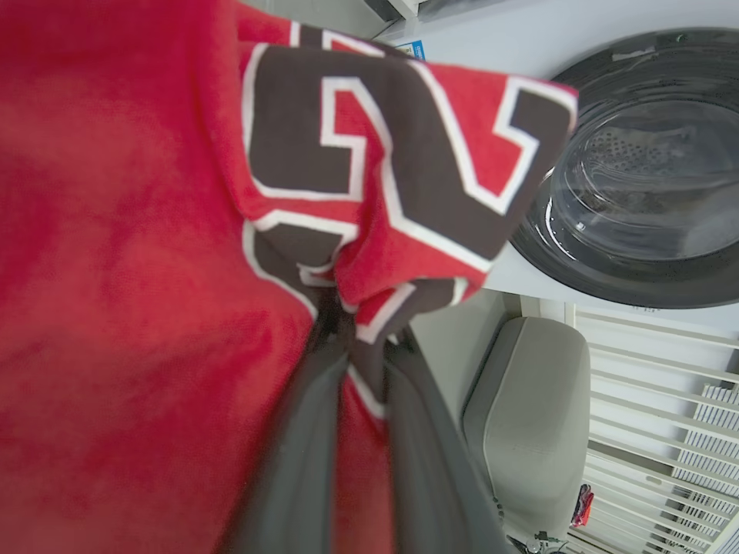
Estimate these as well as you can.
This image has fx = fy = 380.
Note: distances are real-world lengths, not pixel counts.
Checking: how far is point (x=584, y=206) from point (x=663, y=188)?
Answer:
9.3 cm
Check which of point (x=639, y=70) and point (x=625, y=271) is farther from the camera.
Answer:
point (x=625, y=271)
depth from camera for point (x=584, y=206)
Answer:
54.0 cm
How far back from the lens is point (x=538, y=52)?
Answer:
47.2 cm
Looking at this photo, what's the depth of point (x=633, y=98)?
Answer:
44.2 cm
